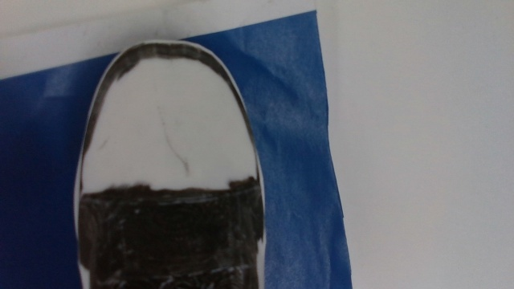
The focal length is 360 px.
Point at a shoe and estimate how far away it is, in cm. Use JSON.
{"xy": [170, 188], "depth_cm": 8.9}
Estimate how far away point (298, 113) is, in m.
0.123
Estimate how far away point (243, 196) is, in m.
0.097
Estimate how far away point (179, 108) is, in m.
0.095
